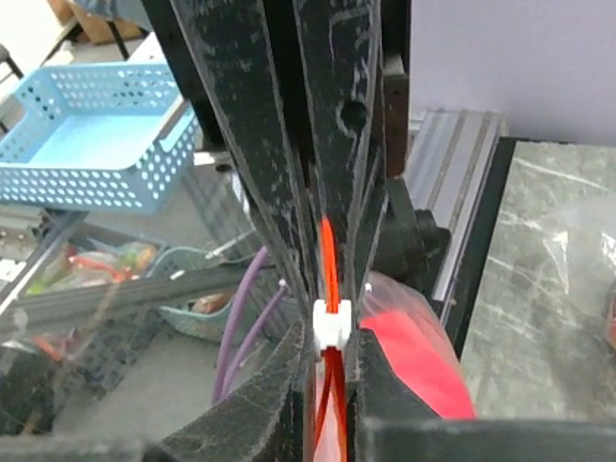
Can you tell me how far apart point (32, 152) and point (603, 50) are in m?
0.749

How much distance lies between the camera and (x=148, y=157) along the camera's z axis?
662 millimetres

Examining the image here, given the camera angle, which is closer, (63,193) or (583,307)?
(583,307)

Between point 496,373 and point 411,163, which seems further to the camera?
point 411,163

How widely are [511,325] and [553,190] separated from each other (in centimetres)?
17.2

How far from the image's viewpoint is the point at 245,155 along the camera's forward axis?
6.22 inches

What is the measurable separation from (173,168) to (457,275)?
367mm

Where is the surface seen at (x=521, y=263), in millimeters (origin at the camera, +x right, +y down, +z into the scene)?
(202, 31, 528)

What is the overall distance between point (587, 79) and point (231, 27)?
1.832ft

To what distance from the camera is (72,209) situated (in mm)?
753

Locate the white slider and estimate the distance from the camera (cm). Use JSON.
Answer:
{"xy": [332, 322], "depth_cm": 14.0}

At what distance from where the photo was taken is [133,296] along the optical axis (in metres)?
0.656

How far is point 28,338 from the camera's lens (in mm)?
646

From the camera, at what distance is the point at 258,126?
15.5 cm

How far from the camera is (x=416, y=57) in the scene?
662 millimetres

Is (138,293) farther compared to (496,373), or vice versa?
(138,293)

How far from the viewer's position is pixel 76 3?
4.817 feet

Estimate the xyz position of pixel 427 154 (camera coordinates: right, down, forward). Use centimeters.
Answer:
(13.9, -8.8, 66.0)
